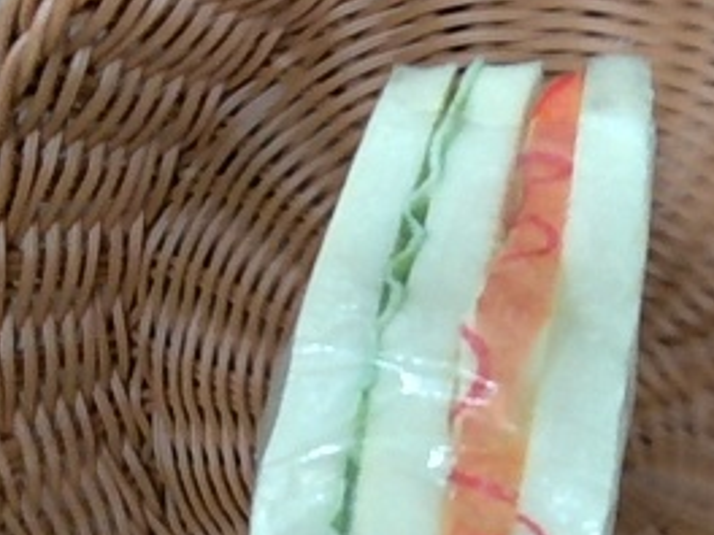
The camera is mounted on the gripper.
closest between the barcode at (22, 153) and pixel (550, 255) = No barcode visible.
camera-to-sandwich at (444, 503) distance = 14 centimetres.
